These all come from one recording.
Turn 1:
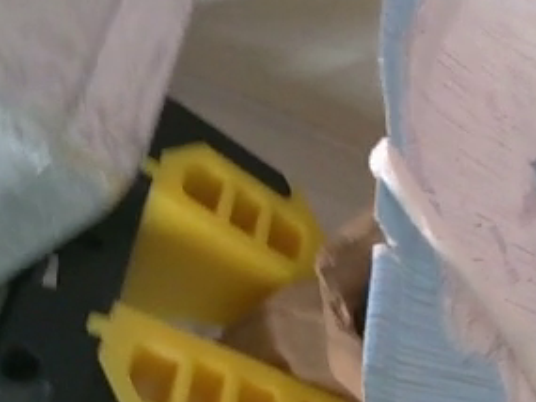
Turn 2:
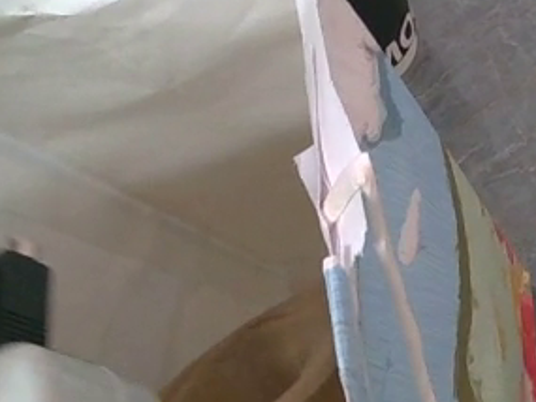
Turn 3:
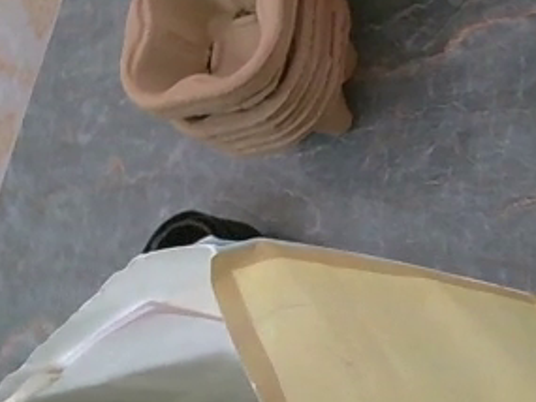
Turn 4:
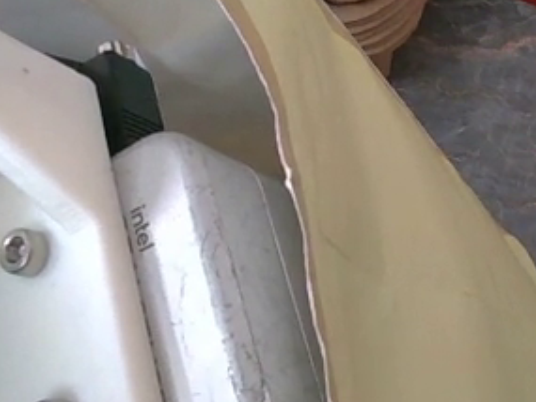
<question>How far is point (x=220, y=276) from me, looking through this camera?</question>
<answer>3.2 inches</answer>
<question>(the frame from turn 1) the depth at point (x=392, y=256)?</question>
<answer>4.1 inches</answer>
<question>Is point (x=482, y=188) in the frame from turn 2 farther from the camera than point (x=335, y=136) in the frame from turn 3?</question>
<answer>no</answer>
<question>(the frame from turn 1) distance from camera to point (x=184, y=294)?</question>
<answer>7.2 inches</answer>
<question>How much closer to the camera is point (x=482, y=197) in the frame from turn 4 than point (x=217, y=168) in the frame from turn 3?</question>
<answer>5.7 inches</answer>
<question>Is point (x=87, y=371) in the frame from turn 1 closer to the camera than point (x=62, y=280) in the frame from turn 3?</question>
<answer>yes</answer>
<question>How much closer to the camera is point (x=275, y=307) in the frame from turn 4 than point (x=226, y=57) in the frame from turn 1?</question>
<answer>4.4 inches</answer>
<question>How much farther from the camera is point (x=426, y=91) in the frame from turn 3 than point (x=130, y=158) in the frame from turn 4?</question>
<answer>13.2 inches</answer>
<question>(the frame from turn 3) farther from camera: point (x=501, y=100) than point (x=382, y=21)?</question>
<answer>no</answer>
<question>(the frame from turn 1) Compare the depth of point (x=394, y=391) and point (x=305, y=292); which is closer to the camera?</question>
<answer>point (x=394, y=391)</answer>
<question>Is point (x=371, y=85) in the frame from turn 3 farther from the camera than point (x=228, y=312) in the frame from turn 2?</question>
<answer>yes</answer>
